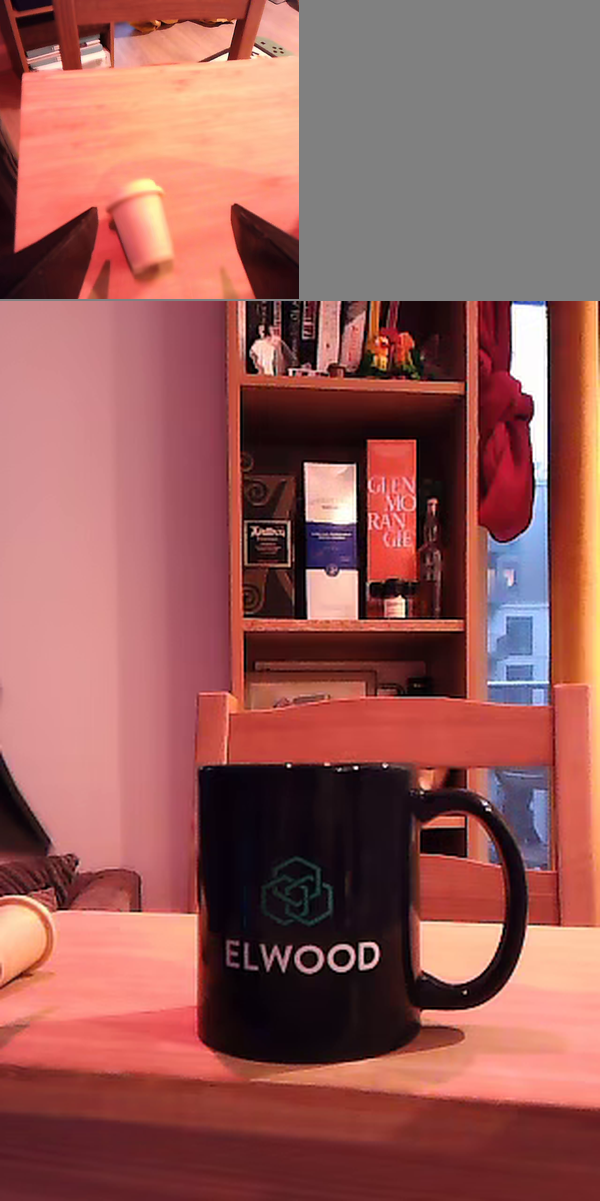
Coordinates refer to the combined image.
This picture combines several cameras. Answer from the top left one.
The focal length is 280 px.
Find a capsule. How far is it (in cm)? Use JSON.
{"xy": [141, 225], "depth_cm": 15.2}
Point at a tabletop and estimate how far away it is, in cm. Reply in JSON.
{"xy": [213, 131], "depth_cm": 24.4}
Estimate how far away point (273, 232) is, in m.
0.10
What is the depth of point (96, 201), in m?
0.19
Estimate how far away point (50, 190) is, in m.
0.19
